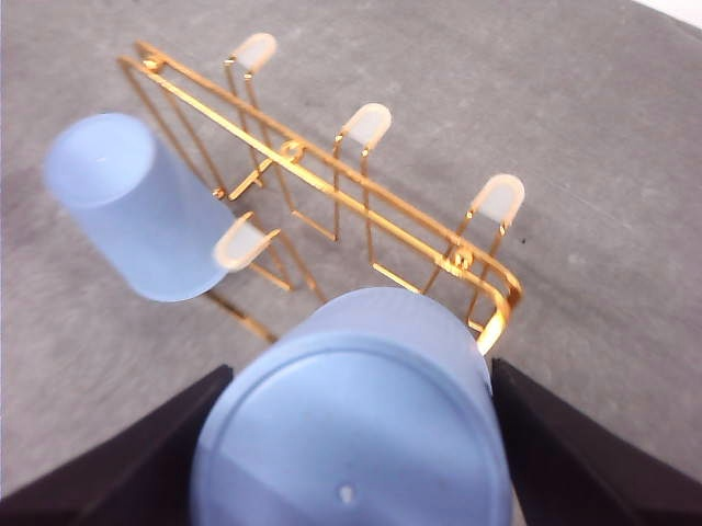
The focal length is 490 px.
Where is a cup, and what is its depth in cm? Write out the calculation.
Position in the image: (137, 209)
Endpoints: (60, 135), (220, 281)
Size in pixels = √((220 - 60)² + (281 - 135)²) = 217 px
Actual size ≈ 12.3 cm
Depth = focal length × actual size / size in pixels = 490 × 12.3 / 217 = 27.8 cm
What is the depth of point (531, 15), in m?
0.477
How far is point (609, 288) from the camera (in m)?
0.367
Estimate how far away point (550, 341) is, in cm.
35.3
